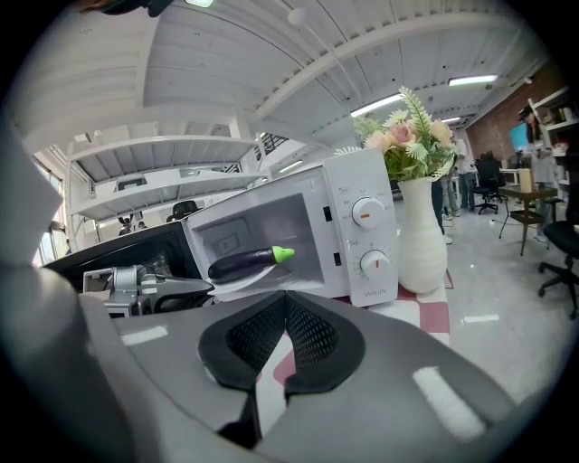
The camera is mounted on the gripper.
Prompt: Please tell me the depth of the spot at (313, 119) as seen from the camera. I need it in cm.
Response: 286.4 cm

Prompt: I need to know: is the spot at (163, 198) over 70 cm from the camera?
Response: Yes

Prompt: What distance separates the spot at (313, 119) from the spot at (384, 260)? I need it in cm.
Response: 384.9 cm

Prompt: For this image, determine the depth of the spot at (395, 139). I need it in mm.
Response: 130 mm

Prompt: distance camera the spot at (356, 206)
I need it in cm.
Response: 15.7 cm

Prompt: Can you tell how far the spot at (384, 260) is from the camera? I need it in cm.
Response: 15.5 cm

